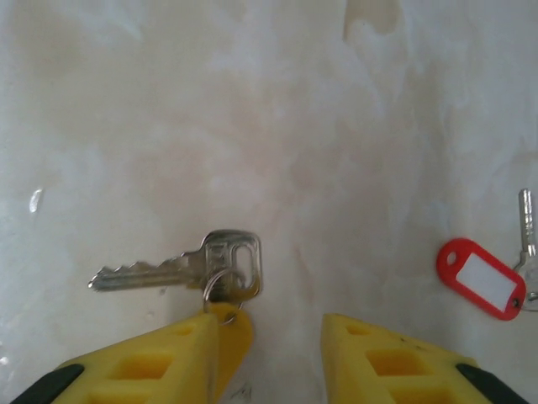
The red-tagged key at [467, 268] measures 2.2 cm across.
The camera sees the red-tagged key at [467, 268] at a depth of 13.7 cm.
